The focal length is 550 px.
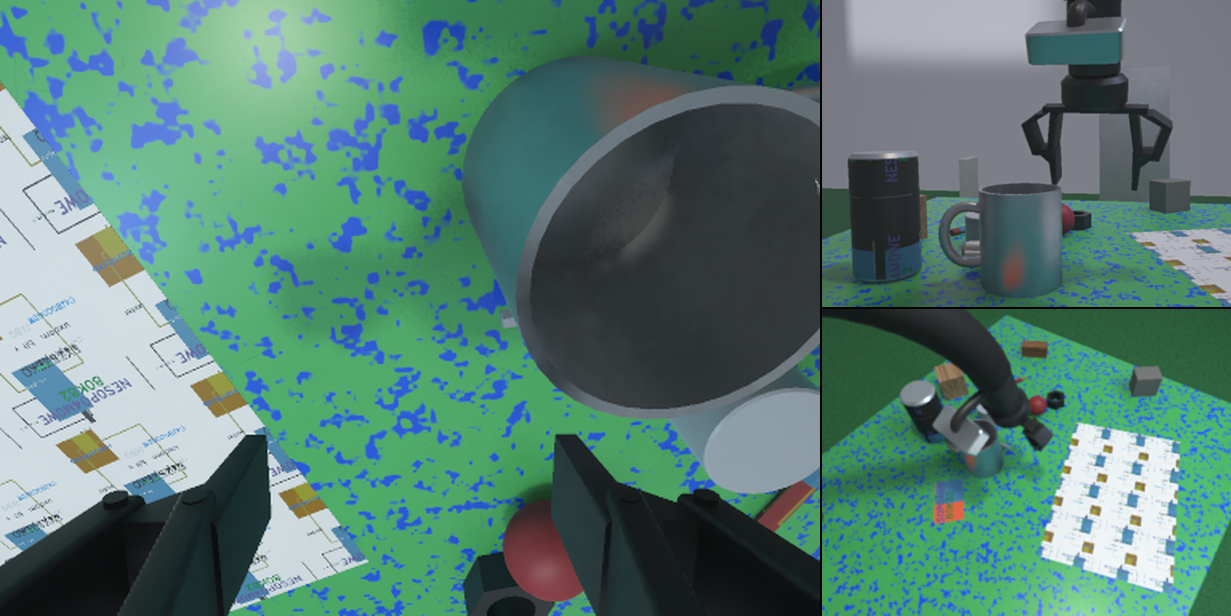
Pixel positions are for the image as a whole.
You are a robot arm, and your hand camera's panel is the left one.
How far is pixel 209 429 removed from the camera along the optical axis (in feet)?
0.787

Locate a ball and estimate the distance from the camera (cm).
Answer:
(539, 553), 23.6 cm

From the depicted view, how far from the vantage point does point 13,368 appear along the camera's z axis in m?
0.221

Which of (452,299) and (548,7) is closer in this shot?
(548,7)

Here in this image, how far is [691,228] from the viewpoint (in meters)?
0.178

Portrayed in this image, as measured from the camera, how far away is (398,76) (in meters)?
0.178

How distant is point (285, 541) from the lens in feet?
0.901

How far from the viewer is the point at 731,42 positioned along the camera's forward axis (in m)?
0.178

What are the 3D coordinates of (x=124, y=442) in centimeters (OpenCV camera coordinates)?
(-12.5, 5.8, 24.1)

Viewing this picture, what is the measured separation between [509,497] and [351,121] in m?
0.188

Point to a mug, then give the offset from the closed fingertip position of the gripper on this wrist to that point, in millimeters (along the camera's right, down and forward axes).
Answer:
(653, 229), offset (86, -71, 55)

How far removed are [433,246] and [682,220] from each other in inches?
3.35

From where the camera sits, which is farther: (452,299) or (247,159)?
(452,299)

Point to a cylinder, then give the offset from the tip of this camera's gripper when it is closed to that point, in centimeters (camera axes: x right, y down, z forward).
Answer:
(757, 437), offset (12.7, 0.4, 6.0)

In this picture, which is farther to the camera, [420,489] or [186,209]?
[420,489]

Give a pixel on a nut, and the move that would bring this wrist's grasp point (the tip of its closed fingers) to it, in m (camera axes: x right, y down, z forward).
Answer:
[496,584], offset (0.042, 0.092, 0.128)

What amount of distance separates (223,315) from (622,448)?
187 mm

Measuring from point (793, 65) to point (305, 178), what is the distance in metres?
0.167

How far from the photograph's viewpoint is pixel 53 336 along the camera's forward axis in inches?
8.48

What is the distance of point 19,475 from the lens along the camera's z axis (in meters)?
0.247

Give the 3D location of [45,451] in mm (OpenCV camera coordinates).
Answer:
(-159, 63, 241)
